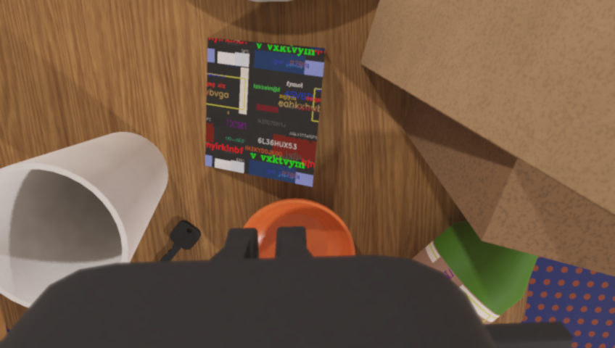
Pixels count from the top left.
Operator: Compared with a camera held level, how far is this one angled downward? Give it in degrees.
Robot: 71
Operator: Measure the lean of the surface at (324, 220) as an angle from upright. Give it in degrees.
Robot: 56
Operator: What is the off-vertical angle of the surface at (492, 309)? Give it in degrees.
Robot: 70
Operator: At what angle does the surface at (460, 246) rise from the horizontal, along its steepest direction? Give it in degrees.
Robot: 63
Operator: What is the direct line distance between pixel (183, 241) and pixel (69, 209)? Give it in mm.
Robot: 81
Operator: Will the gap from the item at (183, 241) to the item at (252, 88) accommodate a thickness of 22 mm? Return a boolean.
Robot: true
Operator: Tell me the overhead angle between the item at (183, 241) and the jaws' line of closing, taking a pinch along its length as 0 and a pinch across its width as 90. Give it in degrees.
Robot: 49
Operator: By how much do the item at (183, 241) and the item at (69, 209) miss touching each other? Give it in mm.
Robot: 22
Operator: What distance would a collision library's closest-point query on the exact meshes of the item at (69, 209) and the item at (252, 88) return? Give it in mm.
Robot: 27
